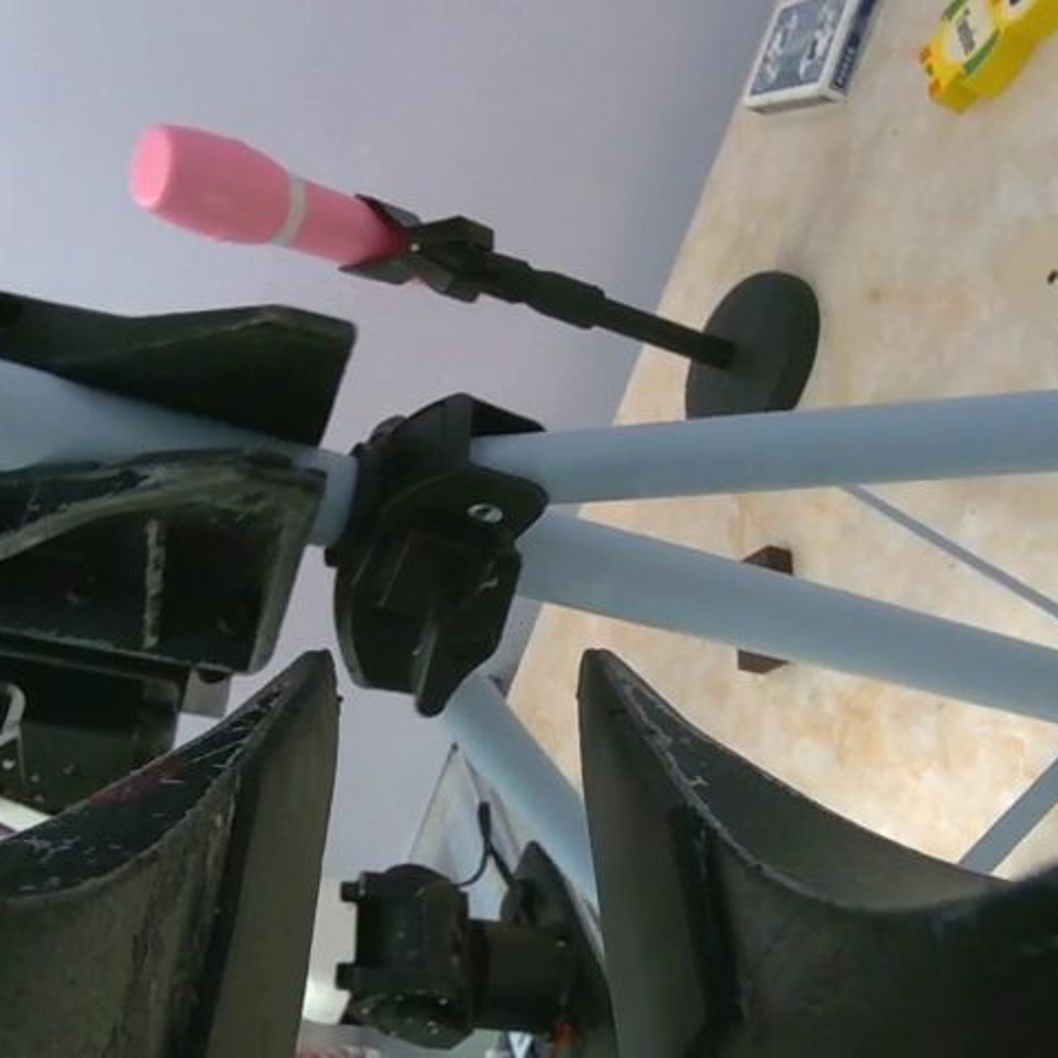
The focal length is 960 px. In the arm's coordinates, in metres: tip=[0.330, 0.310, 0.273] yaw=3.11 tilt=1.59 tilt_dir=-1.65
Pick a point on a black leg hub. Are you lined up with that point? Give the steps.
Black leg hub: at (426, 552)
Spot straight below the gripper: right of the picture
Gap right in the picture ≈ -0.001 m
Gap up in the picture ≈ 0.022 m
Picture right, in the arm's axes = (cos(yaw), sin(yaw)) = (cos(3.11), sin(3.11)) = (-1.000, 0.032)
Picture up, in the arm's axes = (-sin(yaw), cos(yaw)) = (-0.032, -1.000)
Move = gap right × picture right + gap up × picture up = -0.001 × (-1.000, 0.032) + 0.022 × (-0.032, -1.000) = (0.000, -0.022) m
Goal = tip + move = (0.330, 0.310) + (0.000, -0.022) = (0.330, 0.288) m
Length of the move = √(0.000² + (-0.022)²) = 0.022 m
Lined up (within 0.02 m)? 0.022 ≥ 0.02, so no
